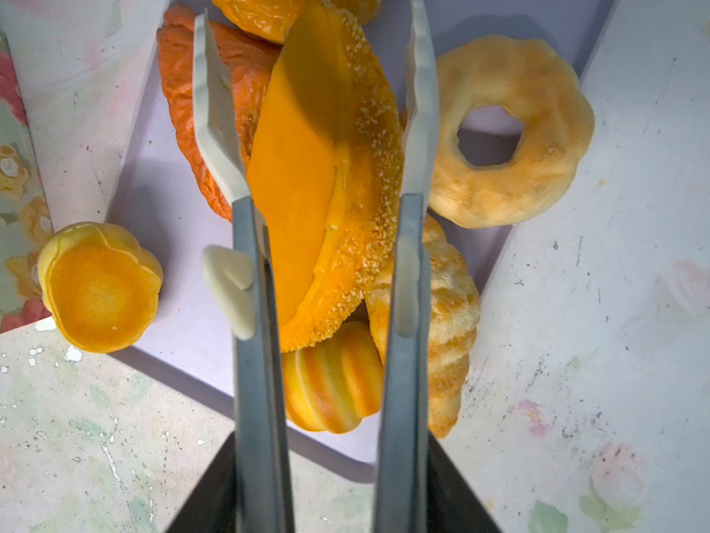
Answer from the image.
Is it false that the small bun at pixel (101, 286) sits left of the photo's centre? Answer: No.
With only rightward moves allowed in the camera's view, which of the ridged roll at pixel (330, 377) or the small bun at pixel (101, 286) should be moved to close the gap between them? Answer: The small bun.
